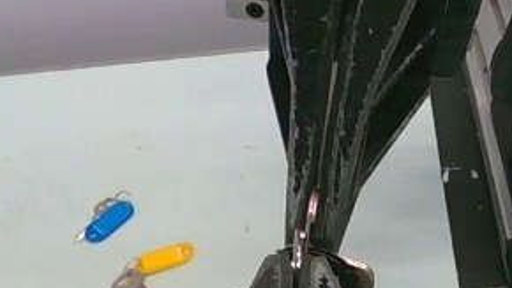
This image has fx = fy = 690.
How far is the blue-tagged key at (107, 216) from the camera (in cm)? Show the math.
Actual span ≈ 5.4 cm
Opposite edges: (83, 241), (126, 198)
Span in pixels = √((126 − 83)² + (241 − 198)²) = 61 px
Depth = focal length × actual span / span in pixels = 690 × 5.4 / 61 = 61.1 cm
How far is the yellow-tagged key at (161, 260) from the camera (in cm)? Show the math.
Actual span ≈ 4.8 cm
Opposite edges: (136, 267), (194, 251)
Span in pixels = √((194 − 136)² + (267 − 251)²) = 60 px
Depth = focal length × actual span / span in pixels = 690 × 4.8 / 60 = 55.2 cm
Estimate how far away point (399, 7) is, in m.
0.161
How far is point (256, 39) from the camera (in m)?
0.845
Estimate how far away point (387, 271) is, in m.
0.525
